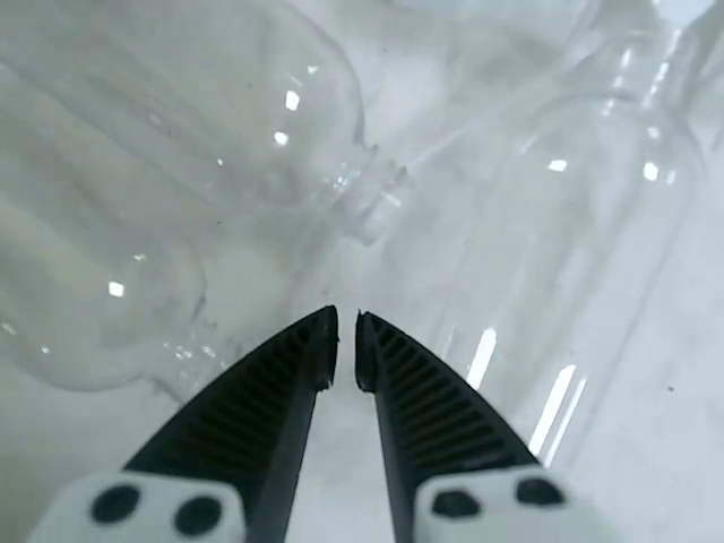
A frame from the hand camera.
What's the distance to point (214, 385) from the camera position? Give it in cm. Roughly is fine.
10 cm
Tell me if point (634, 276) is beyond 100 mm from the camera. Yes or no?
yes
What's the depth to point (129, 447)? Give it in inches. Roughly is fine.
6 in
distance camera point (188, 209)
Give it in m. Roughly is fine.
0.13 m
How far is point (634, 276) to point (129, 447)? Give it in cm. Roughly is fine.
15 cm
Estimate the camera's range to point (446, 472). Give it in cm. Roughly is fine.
8 cm
